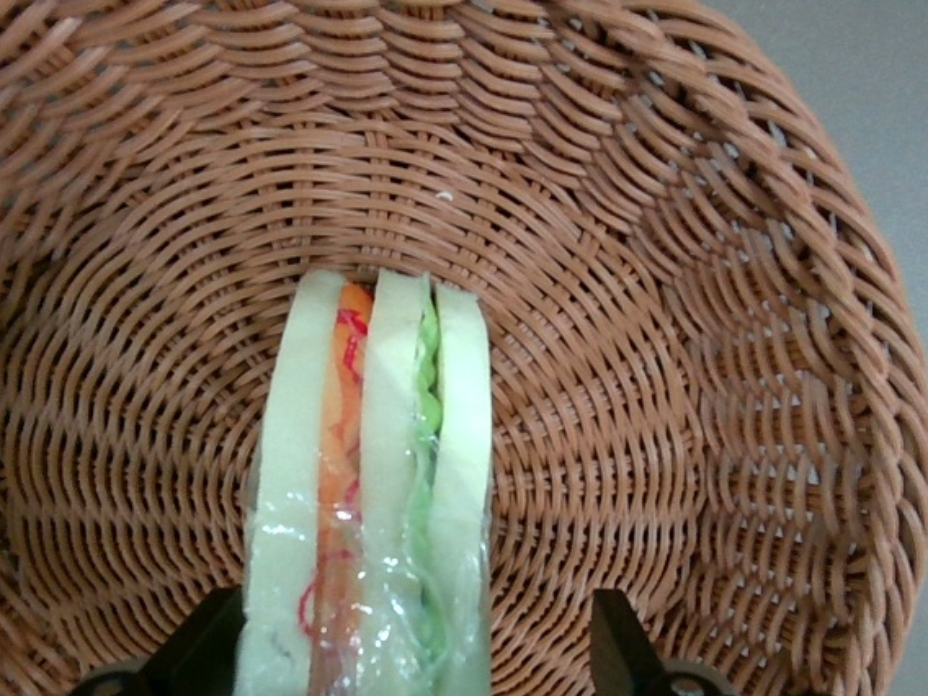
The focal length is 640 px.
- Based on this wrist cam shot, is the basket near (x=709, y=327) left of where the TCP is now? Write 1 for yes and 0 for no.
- 0
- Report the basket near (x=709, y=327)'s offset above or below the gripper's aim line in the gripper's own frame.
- 7.0 centimetres up
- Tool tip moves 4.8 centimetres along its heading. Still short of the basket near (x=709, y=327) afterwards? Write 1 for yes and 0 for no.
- 0
